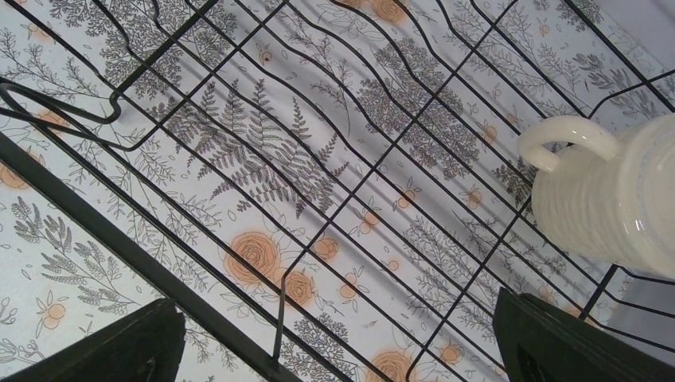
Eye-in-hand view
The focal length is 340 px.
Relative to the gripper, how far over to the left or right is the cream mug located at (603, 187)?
15.7 centimetres right
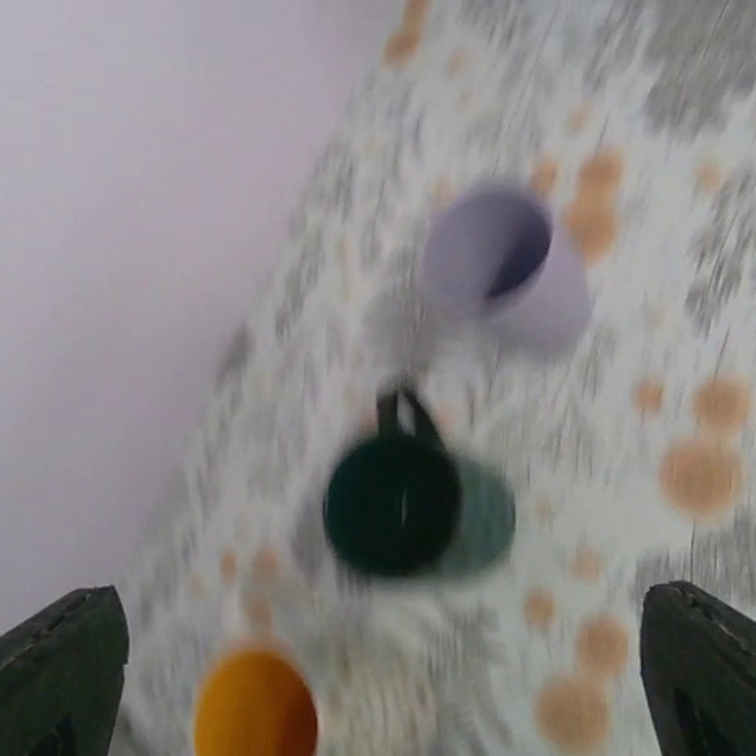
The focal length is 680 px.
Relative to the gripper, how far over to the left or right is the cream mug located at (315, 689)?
2.8 centimetres left
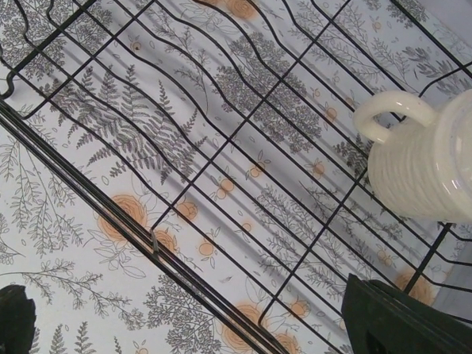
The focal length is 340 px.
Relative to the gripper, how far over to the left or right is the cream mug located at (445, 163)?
17.2 centimetres right
